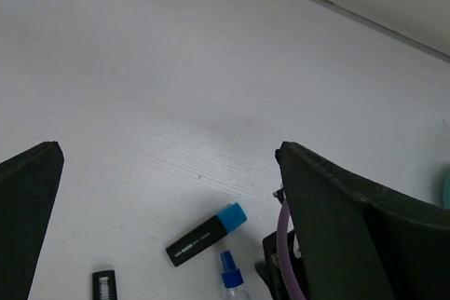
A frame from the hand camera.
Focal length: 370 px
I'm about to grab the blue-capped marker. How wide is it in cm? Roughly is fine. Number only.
3
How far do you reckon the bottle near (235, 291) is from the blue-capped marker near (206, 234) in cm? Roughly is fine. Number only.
7
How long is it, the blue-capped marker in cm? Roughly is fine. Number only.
10
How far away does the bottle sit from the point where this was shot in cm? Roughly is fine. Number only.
41
